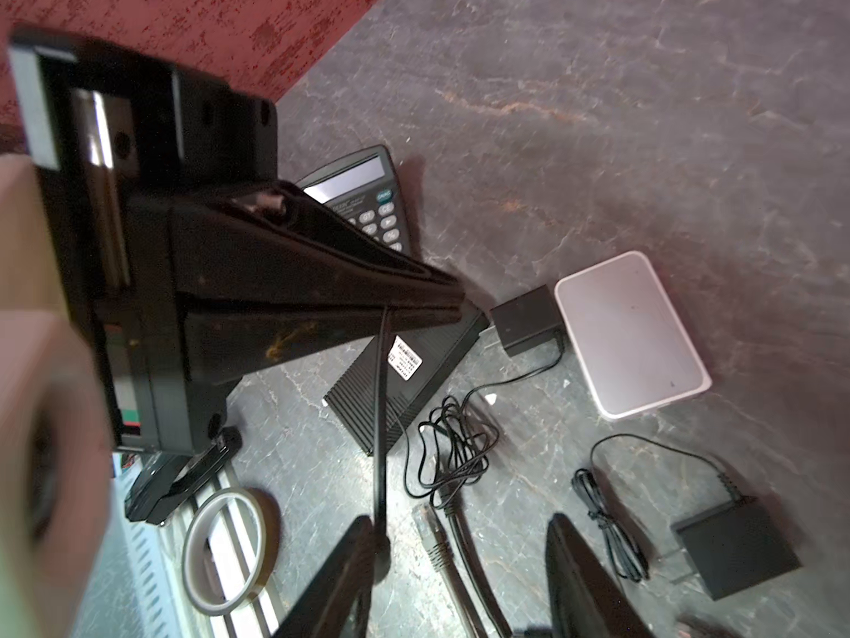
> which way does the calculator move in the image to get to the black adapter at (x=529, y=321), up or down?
Down.
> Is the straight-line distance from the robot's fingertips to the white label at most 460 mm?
Yes.
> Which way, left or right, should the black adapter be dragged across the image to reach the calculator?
Left.
